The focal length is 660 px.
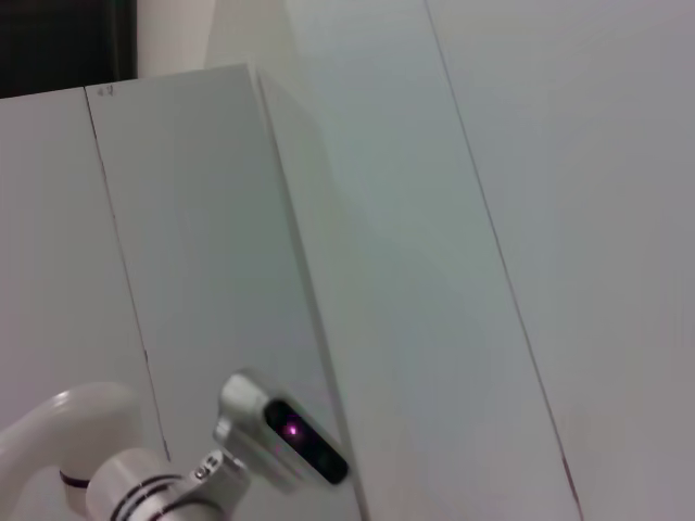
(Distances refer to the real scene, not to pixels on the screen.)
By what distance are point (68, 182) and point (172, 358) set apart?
0.454 meters

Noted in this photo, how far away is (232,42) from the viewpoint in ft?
5.585

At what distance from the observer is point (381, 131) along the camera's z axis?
0.882 m

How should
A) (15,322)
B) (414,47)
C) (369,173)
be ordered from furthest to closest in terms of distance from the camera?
(15,322), (369,173), (414,47)

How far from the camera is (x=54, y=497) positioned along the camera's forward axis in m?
1.365

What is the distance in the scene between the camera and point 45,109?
149.0 cm

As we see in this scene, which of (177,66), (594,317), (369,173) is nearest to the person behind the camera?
(594,317)

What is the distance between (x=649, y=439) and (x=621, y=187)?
0.697 feet

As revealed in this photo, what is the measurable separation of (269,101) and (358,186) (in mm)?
624

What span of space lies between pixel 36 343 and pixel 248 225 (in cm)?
51.2

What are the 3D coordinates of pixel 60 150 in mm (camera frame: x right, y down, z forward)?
(-656, -253, 1480)

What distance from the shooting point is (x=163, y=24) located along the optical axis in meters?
2.639

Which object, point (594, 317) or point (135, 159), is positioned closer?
point (594, 317)

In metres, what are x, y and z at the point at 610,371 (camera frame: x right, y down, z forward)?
(0.225, 0.095, 0.581)

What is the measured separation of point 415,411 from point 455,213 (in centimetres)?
35.0

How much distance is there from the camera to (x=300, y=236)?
150.0 cm

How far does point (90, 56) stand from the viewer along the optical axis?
4.353 meters

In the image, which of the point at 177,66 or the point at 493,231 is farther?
the point at 177,66

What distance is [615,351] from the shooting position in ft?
1.870

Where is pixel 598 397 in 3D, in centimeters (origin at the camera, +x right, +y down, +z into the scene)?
(22.2, 12.2, 60.2)

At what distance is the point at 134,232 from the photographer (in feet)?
4.839

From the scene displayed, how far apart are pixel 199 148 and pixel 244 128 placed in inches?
4.55
